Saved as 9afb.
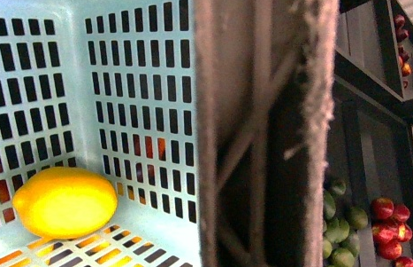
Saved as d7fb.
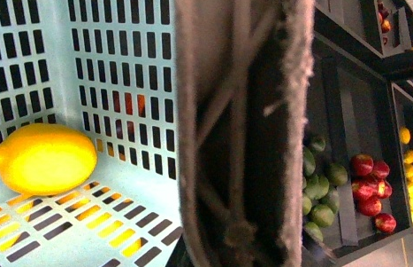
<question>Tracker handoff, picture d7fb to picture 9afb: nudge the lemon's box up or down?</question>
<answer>Down</answer>
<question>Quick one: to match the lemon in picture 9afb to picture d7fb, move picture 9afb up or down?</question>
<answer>Up</answer>
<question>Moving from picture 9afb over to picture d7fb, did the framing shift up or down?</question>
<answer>Down</answer>
